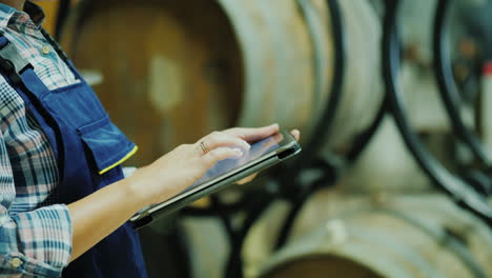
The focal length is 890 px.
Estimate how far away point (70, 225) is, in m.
1.081
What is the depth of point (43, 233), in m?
1.065
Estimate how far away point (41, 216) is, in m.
1.072
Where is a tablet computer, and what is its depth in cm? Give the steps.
Pixel: (225, 174)
Edge pixels: (135, 222), (294, 140)
Span in the image = sqrt((294 - 135)^2 + (222 - 140)^2) = 179 px
Actual span: about 23.5 cm
Depth = focal length * actual span / span in the image = 890 * 23.5 / 179 = 116.8 cm
